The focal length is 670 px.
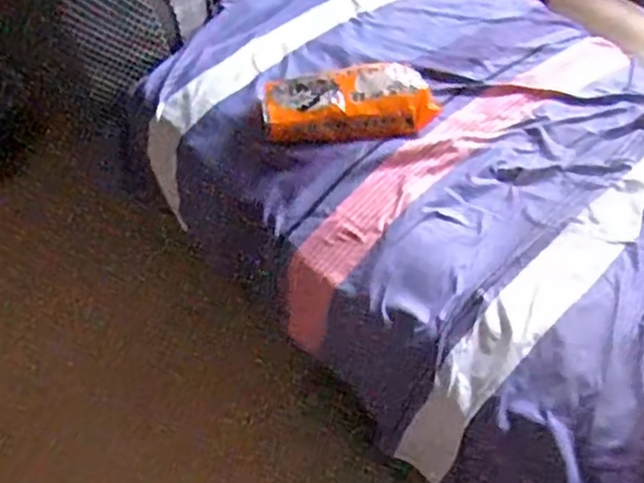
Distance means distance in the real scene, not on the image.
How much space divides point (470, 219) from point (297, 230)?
0.300m

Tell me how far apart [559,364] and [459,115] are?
0.529 meters

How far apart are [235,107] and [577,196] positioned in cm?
66.1

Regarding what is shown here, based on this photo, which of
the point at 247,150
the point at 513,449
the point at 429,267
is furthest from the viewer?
the point at 247,150

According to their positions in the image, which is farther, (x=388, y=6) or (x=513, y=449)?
(x=388, y=6)

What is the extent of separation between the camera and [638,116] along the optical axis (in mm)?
1314

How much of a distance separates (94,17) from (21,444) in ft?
2.745

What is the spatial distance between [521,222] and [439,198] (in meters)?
0.144

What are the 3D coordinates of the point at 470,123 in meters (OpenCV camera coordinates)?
(0.285, -0.227, 1.288)

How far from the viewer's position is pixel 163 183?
131.5 centimetres

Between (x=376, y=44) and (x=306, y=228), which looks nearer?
(x=306, y=228)

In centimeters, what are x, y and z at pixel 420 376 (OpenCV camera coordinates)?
(15.2, 21.0, 104.0)

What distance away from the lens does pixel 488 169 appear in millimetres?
1232

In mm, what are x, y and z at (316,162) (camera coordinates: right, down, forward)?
(-9, -143, 1212)

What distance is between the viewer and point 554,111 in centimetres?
133.4

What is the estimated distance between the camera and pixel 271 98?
1.242 metres

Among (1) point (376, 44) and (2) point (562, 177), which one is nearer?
(2) point (562, 177)

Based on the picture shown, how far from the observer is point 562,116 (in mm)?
1326

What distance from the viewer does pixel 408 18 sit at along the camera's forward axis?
146.3 centimetres

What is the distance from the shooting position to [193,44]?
1.440 metres

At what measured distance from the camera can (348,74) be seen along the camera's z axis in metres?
1.271

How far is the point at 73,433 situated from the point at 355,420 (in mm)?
618

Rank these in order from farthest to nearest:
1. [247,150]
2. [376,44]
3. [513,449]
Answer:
[376,44], [247,150], [513,449]
